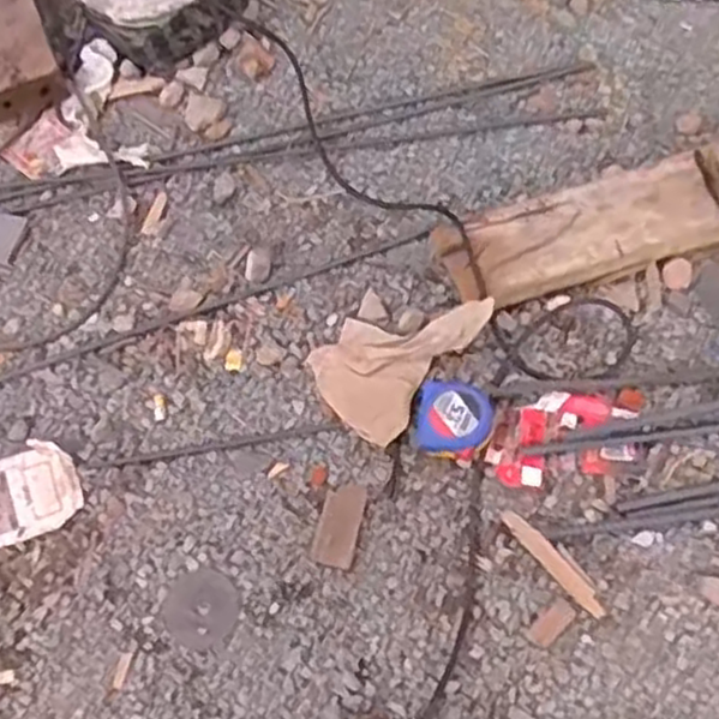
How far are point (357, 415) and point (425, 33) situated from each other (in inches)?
20.80

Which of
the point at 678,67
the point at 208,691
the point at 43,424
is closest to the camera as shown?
the point at 208,691

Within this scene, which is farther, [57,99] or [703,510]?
[57,99]

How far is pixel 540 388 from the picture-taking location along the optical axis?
0.86 meters

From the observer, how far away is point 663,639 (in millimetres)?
755

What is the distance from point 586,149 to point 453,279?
240 millimetres

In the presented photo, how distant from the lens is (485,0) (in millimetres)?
1098

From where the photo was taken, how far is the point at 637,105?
39.74 inches

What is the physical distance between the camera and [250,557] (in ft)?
2.62

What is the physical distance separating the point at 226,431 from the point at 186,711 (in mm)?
252

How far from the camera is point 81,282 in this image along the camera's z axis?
94.3 centimetres

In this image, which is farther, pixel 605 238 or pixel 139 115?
pixel 139 115

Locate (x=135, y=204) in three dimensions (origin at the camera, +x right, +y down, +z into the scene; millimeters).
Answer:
(-257, -177, 985)

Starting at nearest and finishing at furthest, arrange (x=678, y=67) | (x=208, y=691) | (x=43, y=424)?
(x=208, y=691), (x=43, y=424), (x=678, y=67)

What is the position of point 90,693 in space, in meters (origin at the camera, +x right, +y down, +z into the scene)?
(-0.231, 0.286, 0.750)

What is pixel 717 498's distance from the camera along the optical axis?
80.6 cm

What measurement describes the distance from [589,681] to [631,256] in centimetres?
41.0

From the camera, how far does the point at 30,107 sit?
1.05 meters

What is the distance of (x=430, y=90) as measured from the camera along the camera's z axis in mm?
1042

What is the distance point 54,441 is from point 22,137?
41.1 centimetres

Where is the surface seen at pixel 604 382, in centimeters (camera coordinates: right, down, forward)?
(23.8, 2.2, 85.9)

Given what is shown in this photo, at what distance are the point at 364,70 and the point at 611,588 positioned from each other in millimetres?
661

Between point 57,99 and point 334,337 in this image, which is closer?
point 334,337
